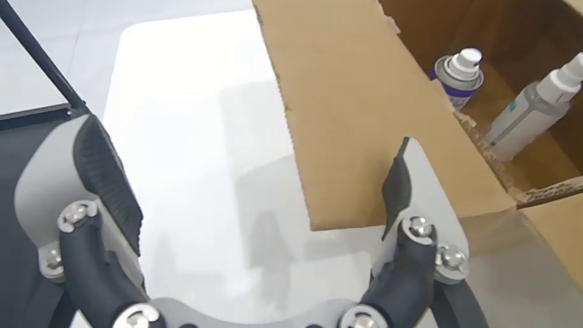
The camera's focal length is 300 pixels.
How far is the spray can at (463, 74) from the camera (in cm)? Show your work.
True size: about 4.1 cm
Endpoints: (449, 55), (476, 92)
Apparent size = sqrt((476 - 449)^2 + (92 - 55)^2) = 46 px
Depth = focal length * true size / apparent size = 300 * 4.1 / 46 = 26.7 cm
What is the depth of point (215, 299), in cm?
26.9
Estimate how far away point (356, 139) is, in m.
0.142
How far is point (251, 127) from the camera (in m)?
0.377
